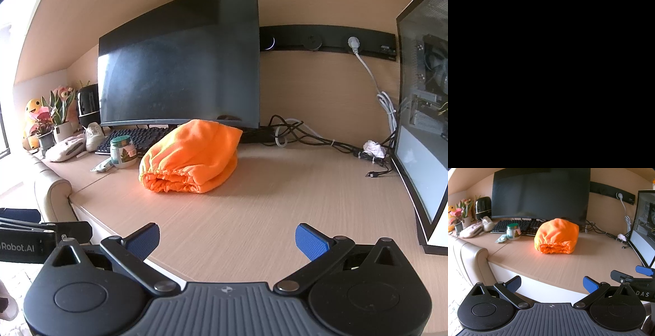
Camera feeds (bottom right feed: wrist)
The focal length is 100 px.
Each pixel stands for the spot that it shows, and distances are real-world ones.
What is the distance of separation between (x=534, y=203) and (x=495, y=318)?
0.593 m

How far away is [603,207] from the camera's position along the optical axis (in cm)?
55.9

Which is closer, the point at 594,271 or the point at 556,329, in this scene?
the point at 556,329

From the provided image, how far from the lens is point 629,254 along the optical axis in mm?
436

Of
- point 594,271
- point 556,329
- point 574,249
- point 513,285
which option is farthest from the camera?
point 574,249

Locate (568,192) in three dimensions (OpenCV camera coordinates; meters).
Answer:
(0.085, -0.341, 0.436)

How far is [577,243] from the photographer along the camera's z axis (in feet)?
1.633

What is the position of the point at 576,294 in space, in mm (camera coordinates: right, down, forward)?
(73, 121, 277)

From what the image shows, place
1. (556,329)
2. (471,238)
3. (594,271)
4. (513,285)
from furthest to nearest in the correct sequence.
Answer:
1. (471,238)
2. (594,271)
3. (513,285)
4. (556,329)

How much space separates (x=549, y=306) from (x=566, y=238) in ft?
1.165

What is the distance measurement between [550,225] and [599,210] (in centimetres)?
42.4

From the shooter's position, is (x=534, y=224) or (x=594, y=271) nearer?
(x=594, y=271)

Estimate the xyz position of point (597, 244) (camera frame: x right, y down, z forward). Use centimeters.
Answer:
(25.2, -6.0, 50.1)

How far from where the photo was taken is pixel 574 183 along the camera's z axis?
40.1 centimetres

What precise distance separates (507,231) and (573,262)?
0.371 m

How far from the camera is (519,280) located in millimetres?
124

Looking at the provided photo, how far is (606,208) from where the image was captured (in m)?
0.556

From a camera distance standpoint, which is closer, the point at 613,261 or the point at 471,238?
the point at 613,261

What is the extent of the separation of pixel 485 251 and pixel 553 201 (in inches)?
17.22

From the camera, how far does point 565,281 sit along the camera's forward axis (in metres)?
0.293

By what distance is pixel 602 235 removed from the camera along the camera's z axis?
61.3cm

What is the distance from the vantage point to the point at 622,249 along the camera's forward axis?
1.587ft

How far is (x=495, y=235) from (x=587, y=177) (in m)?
0.661
